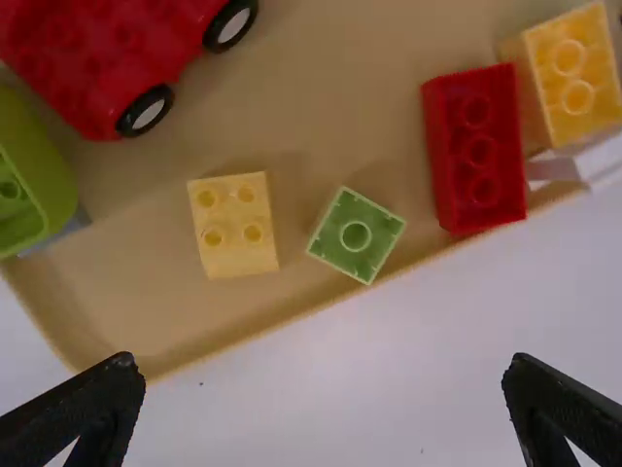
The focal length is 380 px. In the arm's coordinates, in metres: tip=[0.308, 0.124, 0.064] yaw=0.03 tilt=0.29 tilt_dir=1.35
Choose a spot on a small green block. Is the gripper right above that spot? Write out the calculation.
Small green block: pixel (355, 235)
Going straight down, the gripper lands at: (306, 273)
Offset right in the picture ~ 0.021 m
Offset up in the picture ~ 0.021 m
Picture right, in the arm's axes = (cos(yaw), sin(yaw)) = (cos(0.03), sin(0.03)) = (1.000, 0.030)
Picture up, in the arm's axes = (-sin(yaw), cos(yaw)) = (-0.030, 1.000)
Move = offset right * picture right + offset up * picture up = 0.021 * (1.000, 0.030) + 0.021 * (-0.030, 1.000) = (0.020, 0.022) m
New position = tip + move = (0.308, 0.124) + (0.020, 0.022) = (0.328, 0.146) m
Distance to move = sqrt(0.020**2 + 0.022**2) = 0.030 m
Lined up (within 0.02 m)? 0.030 >= 0.02, so no
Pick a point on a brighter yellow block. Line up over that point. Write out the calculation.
Brighter yellow block: pixel (573, 73)
Going straight down, the gripper lands at: (306, 273)
Offset right in the picture ~ 0.108 m
Offset up in the picture ~ 0.088 m
Picture right, in the arm's axes = (cos(yaw), sin(yaw)) = (cos(0.03), sin(0.03)) = (1.000, 0.030)
Picture up, in the arm's axes = (-sin(yaw), cos(yaw)) = (-0.030, 1.000)
Move = offset right * picture right + offset up * picture up = 0.108 * (1.000, 0.030) + 0.088 * (-0.030, 1.000) = (0.105, 0.091) m
New position = tip + move = (0.308, 0.124) + (0.105, 0.091) = (0.413, 0.215) m
Distance to move = sqrt(0.105**2 + 0.091**2) = 0.139 m
Lined up before moving (within 0.02 m)? 0.139 >= 0.02, so no
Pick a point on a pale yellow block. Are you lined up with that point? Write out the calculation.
Pale yellow block: pixel (233, 225)
Going straight down, the gripper lands at: (306, 273)
Offset right in the picture ~ -0.032 m
Offset up in the picture ~ 0.027 m
Picture right, in the arm's axes = (cos(yaw), sin(yaw)) = (cos(0.03), sin(0.03)) = (1.000, 0.030)
Picture up, in the arm's axes = (-sin(yaw), cos(yaw)) = (-0.030, 1.000)
Move = offset right * picture right + offset up * picture up = -0.032 * (1.000, 0.030) + 0.027 * (-0.030, 1.000) = (-0.033, 0.026) m
New position = tip + move = (0.308, 0.124) + (-0.033, 0.026) = (0.275, 0.150) m
Distance to move = sqrt((-0.033)**2 + 0.026**2) = 0.042 m
Lined up (within 0.02 m)? 0.042 >= 0.02, so no
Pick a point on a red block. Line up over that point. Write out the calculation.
Red block: pixel (477, 150)
Going straight down, the gripper lands at: (306, 273)
Offset right in the picture ~ 0.072 m
Offset up in the picture ~ 0.058 m
Picture right, in the arm's axes = (cos(yaw), sin(yaw)) = (cos(0.03), sin(0.03)) = (1.000, 0.030)
Picture up, in the arm's axes = (-sin(yaw), cos(yaw)) = (-0.030, 1.000)
Move = offset right * picture right + offset up * picture up = 0.072 * (1.000, 0.030) + 0.058 * (-0.030, 1.000) = (0.070, 0.060) m
New position = tip + move = (0.308, 0.124) + (0.070, 0.060) = (0.378, 0.184) m
Distance to move = sqrt(0.070**2 + 0.060**2) = 0.092 m
Lined up before moving (within 0.02 m)? 0.092 >= 0.02, so no
